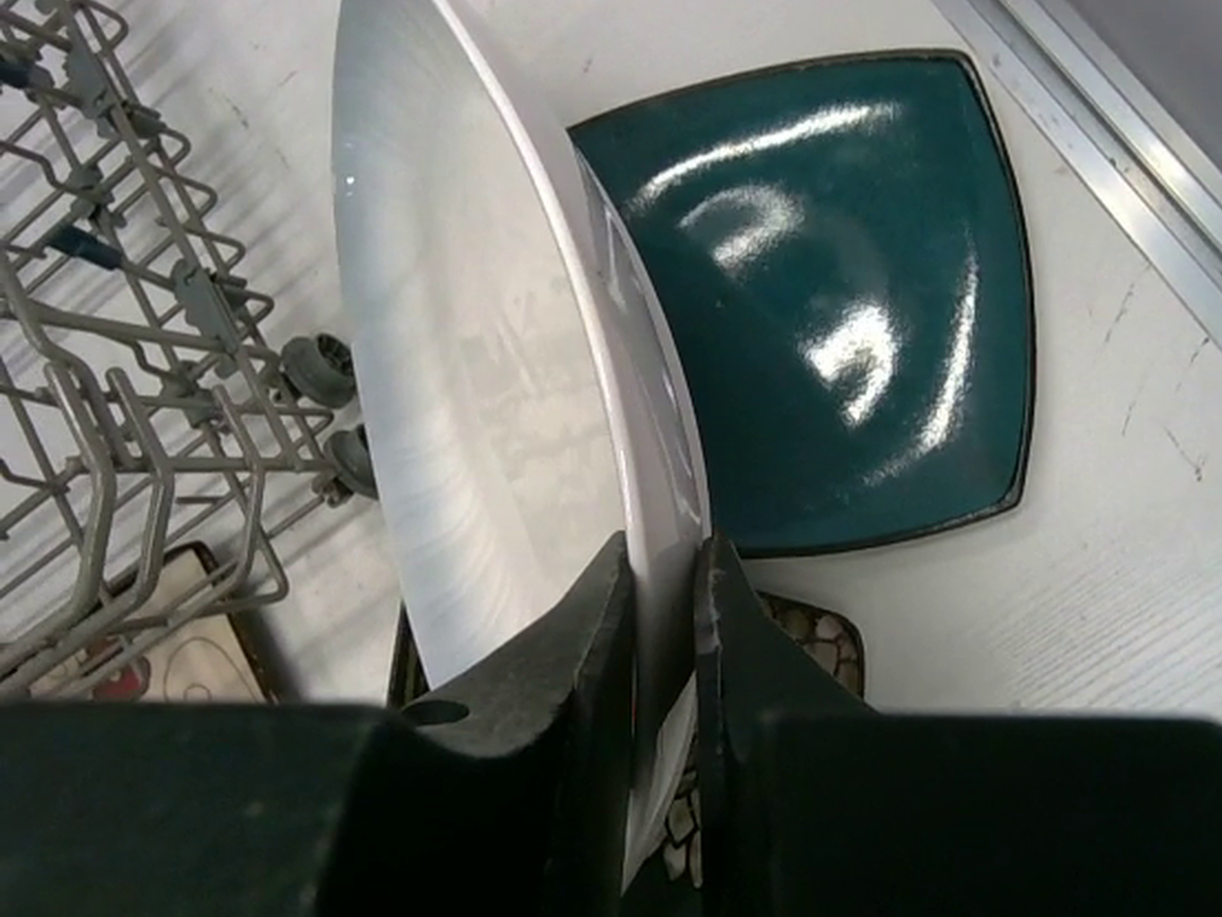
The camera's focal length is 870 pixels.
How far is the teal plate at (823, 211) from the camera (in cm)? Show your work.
Real size ≈ 18.5 cm
Edges: (764, 72), (918, 535)
Apparent size = sqrt((918 - 764)^2 + (535 - 72)^2) = 488 px
Depth = focal length * real size / apparent size = 870 * 18.5 / 488 = 33.0 cm
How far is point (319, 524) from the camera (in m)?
0.401
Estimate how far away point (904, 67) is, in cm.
31.4
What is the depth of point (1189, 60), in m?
0.316
